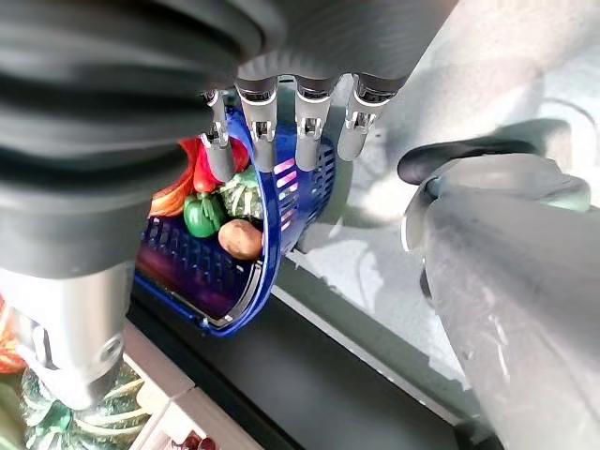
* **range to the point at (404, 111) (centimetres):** 57.8
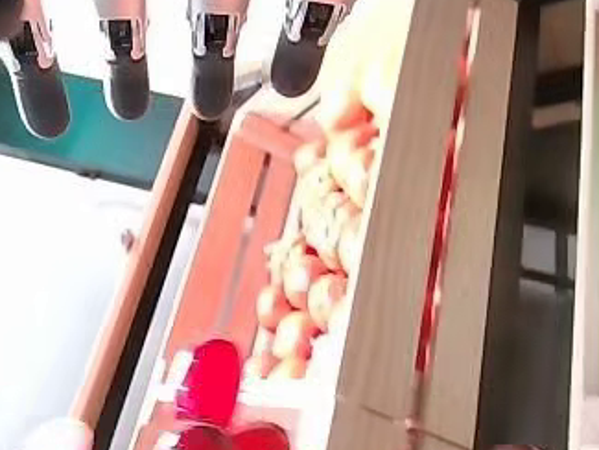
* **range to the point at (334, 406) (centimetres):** 43.0
